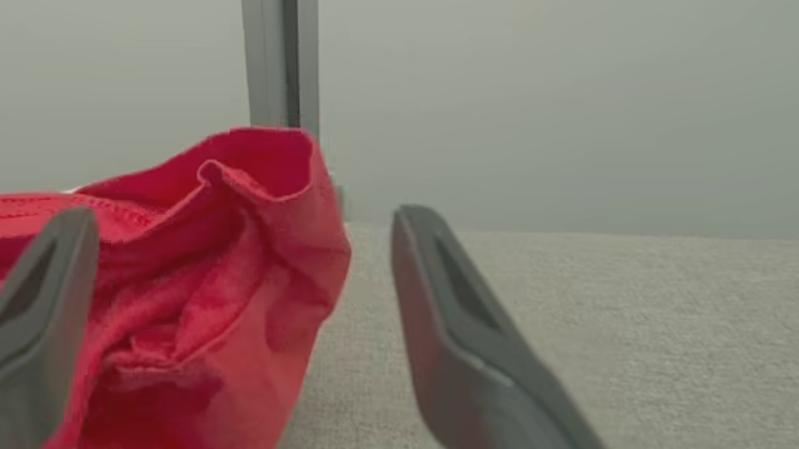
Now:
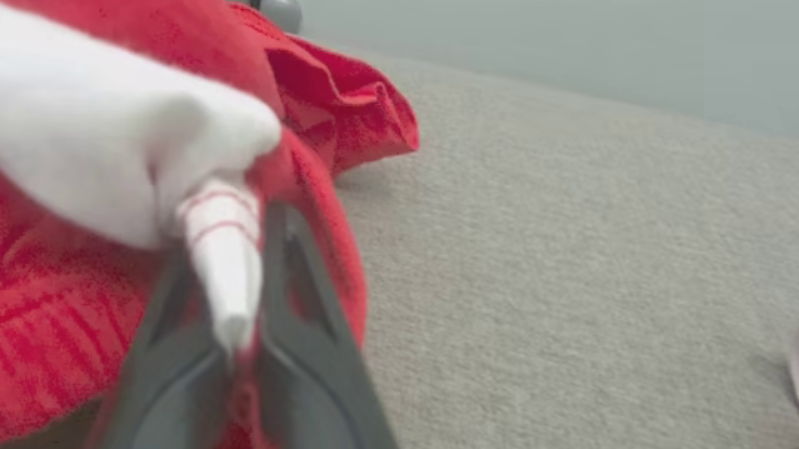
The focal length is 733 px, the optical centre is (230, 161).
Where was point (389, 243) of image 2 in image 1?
hidden
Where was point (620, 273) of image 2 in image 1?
[744, 430]
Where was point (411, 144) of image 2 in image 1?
hidden
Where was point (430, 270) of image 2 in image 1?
out of view
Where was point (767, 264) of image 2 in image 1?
out of view
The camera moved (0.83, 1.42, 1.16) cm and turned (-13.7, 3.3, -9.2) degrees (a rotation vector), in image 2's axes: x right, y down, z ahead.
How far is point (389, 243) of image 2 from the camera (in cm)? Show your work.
In image 1: hidden, so can't triangulate
Estimated depth ≈ 23.5 cm
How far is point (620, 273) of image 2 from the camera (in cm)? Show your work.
In image 1: (744, 430)
Lens distortion: too large to triangulate
Estimated depth ≈ 23.8 cm
